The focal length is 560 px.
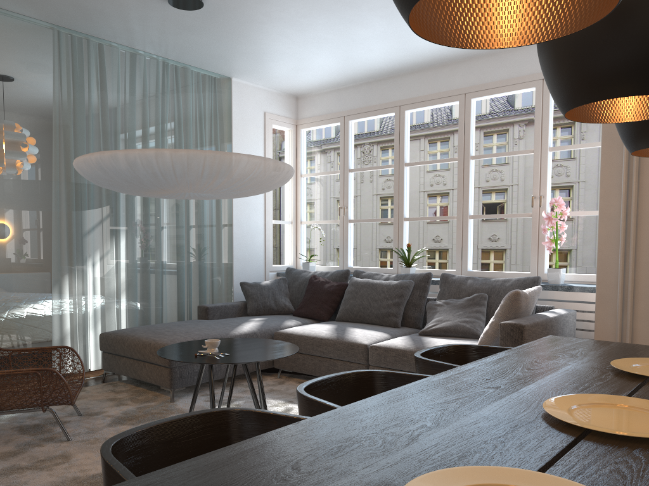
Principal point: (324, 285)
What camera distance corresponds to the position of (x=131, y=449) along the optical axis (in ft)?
4.16

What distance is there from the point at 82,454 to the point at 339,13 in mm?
3372

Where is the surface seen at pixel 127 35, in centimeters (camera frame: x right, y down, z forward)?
(-159, -201, 452)

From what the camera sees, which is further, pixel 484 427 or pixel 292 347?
pixel 292 347

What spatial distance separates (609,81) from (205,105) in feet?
15.6

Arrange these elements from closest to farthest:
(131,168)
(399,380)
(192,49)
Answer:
(399,380) → (131,168) → (192,49)

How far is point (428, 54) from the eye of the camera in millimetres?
4915

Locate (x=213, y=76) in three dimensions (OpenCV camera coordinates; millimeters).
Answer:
(-1081, -2033, 5447)

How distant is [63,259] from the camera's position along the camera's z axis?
4.42 meters

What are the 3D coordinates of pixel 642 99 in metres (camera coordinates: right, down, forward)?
(0.81, -0.47, 1.42)

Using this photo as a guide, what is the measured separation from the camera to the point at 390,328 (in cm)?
452

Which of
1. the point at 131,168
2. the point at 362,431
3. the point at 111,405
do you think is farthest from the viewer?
the point at 111,405

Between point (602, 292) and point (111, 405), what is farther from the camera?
point (111, 405)

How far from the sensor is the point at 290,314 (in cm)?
551

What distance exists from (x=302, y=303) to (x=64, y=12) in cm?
298

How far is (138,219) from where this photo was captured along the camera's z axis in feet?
16.1

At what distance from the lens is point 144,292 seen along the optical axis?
16.3 feet

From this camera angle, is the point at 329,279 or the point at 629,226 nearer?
the point at 629,226

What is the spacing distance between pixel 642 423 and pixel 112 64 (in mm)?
4701

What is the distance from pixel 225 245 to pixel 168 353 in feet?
8.34

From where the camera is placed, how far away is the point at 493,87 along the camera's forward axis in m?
4.85

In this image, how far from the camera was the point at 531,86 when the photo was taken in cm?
465

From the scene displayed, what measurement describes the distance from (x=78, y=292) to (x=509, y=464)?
418cm
